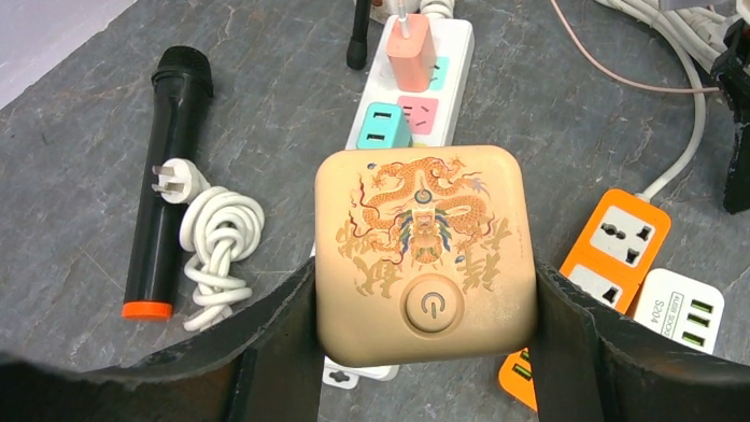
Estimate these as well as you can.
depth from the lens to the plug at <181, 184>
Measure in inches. From where the picture was taken, the plug at <181, 184> is about 14.0 inches away.
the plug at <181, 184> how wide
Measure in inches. The breadth of the plug at <181, 184> is about 1.3 inches.
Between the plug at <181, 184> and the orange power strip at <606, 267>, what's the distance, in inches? The 3D distance between the plug at <181, 184> and the orange power strip at <606, 267> comes to 12.5 inches.
